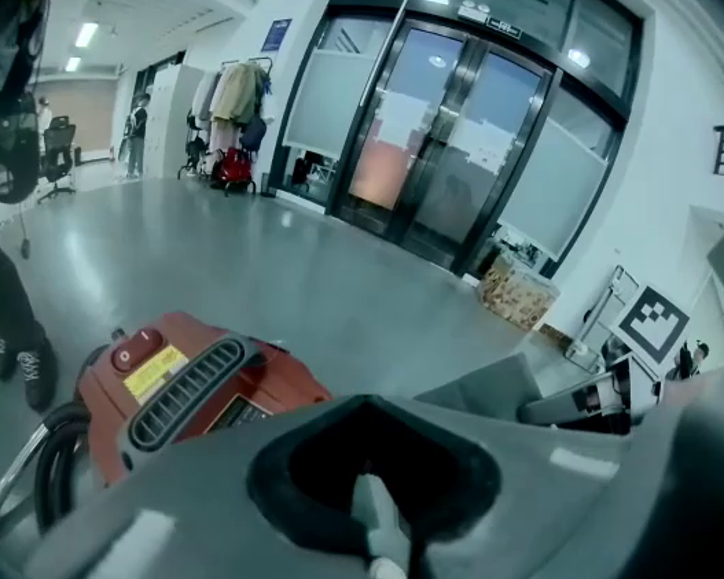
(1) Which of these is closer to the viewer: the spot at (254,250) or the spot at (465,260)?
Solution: spot at (254,250)
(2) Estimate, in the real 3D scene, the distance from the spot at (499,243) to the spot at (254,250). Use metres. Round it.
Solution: 2.2
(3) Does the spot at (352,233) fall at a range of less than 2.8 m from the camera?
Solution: Yes.
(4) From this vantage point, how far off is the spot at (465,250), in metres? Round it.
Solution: 2.0
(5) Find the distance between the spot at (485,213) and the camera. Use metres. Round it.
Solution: 1.8
